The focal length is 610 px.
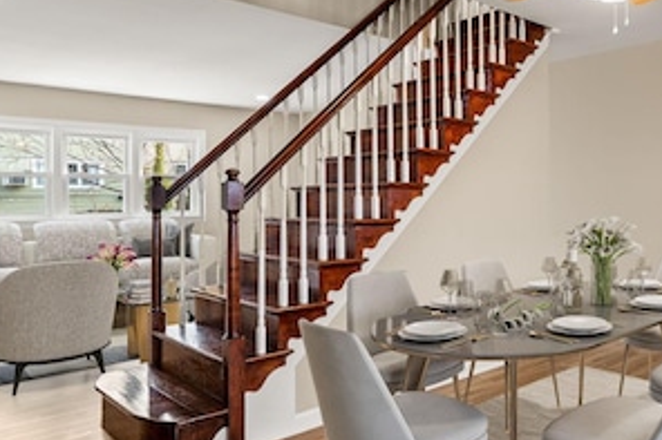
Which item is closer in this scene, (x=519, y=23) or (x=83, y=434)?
(x=83, y=434)

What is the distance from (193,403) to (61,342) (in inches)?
61.7

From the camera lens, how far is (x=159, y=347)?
3.64 m

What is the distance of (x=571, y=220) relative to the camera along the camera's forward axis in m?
5.29

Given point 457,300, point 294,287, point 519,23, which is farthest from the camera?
point 519,23

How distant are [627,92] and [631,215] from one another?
1.05 m

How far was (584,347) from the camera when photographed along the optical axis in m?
1.94

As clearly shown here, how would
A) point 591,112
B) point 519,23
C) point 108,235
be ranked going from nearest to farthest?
1. point 519,23
2. point 591,112
3. point 108,235

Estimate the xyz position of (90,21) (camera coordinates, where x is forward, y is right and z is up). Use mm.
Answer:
(4722, -1664, 1447)

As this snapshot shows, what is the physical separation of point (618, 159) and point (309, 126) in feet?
10.3

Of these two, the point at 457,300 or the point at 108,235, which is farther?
the point at 108,235

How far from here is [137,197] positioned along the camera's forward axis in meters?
8.06

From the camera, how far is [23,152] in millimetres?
7422

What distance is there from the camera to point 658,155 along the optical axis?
4573 millimetres

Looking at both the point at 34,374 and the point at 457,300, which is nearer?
the point at 457,300

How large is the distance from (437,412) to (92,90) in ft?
21.7

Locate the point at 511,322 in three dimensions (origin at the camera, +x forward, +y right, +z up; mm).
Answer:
(2215, 687, -385)

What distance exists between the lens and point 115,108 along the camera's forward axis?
7.83 metres

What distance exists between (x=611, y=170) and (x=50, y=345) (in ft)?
14.4

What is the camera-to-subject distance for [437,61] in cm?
425

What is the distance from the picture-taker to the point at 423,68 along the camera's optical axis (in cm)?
421

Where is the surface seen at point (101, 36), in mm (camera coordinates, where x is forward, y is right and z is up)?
(5150, -1732, 1458)

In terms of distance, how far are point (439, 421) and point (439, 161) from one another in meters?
2.02
